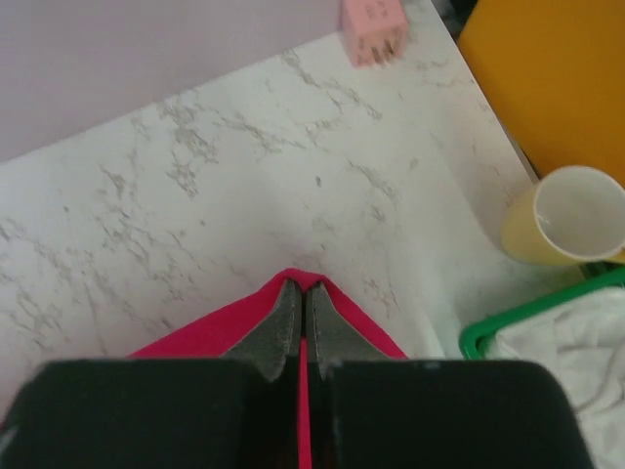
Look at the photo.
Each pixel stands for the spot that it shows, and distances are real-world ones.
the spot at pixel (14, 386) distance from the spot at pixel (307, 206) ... 37.8 centimeters
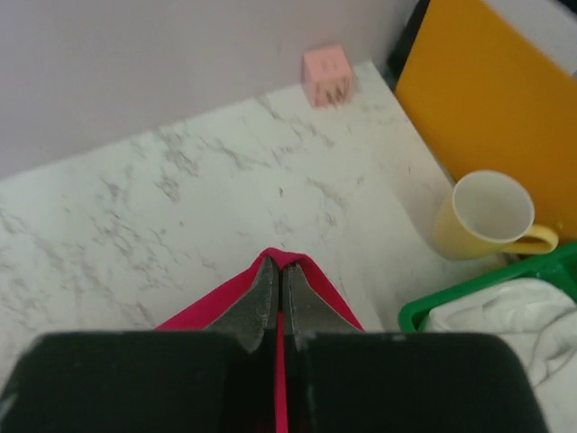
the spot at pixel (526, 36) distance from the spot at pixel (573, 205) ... 18.1 centimeters
